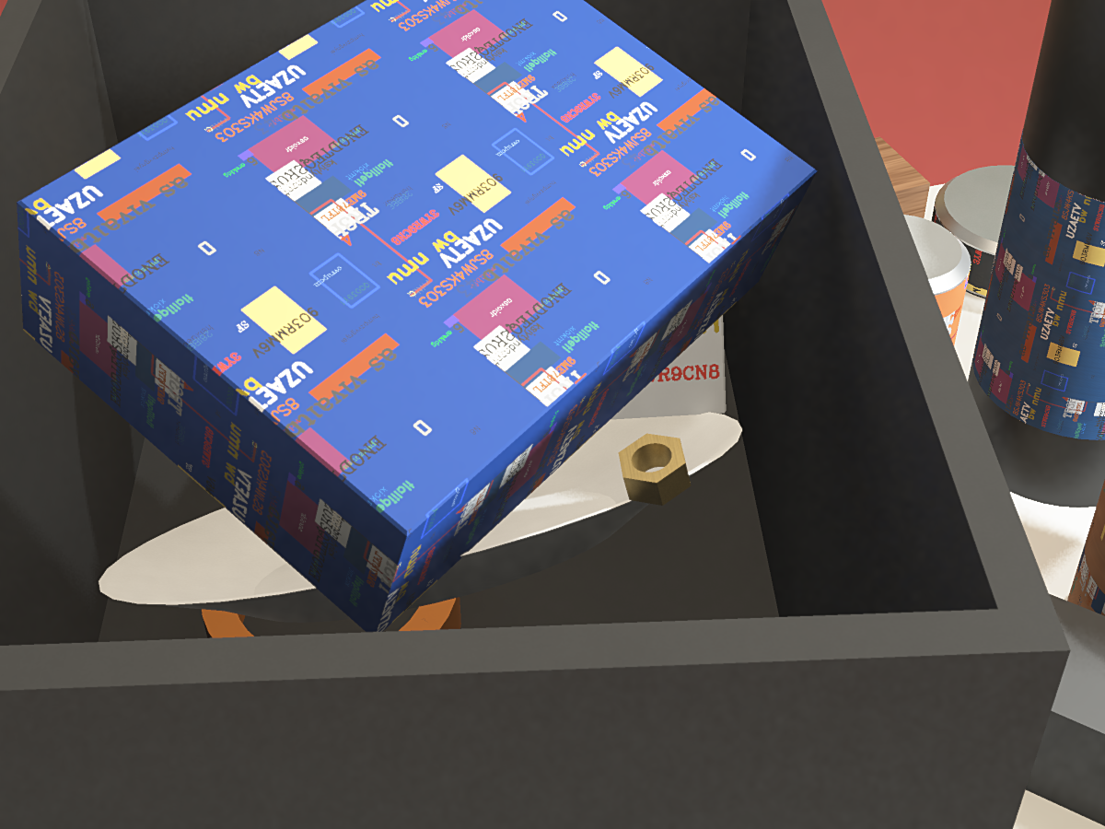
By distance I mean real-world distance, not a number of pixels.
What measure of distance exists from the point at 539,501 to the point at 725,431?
0.085m

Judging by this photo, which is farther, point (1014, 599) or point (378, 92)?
point (378, 92)

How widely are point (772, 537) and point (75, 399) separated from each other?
11.20 inches

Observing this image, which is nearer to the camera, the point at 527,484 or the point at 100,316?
the point at 100,316

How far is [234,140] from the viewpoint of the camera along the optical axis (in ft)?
1.482

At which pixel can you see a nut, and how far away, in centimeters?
(653,457), 48.0 centimeters

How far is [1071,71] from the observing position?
0.576 meters

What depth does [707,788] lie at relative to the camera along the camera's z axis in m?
0.368

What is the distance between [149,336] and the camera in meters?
0.416

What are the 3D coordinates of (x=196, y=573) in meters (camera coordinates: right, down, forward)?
(-0.131, 0.058, 0.576)

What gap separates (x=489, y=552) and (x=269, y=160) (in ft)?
0.426

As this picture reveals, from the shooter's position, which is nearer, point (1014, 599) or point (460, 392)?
point (1014, 599)

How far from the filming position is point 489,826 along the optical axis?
0.374 meters

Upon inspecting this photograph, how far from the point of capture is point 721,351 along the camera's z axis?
59.8cm

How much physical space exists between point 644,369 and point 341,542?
4.86 inches

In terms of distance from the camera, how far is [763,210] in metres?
0.487

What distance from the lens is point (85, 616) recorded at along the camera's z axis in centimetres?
61.0

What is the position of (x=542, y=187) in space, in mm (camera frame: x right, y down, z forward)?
(-3, -68, 470)
